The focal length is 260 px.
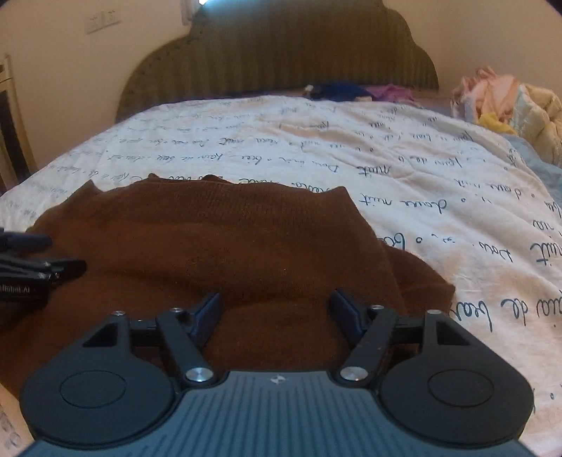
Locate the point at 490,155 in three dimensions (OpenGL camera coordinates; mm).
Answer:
(307, 117, -273)

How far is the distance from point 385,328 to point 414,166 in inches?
11.19

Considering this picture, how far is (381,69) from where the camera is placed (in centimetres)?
128.7

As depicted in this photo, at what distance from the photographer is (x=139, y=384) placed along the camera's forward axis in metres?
0.049

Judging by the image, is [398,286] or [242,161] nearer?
[398,286]

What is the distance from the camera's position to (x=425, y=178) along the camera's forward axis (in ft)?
0.821

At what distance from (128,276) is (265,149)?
268mm

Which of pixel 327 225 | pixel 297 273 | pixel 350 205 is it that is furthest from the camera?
pixel 350 205

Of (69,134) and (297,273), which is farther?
(69,134)

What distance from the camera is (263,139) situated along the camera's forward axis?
398 millimetres

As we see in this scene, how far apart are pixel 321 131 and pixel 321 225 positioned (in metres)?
0.260

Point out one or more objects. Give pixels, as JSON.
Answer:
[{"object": "doorframe", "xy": [14, 115]}]

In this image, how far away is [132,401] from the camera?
0.143 feet

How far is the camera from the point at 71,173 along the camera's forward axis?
368mm

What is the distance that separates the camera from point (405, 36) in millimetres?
1208

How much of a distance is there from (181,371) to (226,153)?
0.347m

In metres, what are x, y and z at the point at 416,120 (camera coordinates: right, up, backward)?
(0.276, 0.231, -0.434)

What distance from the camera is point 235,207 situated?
0.223 m
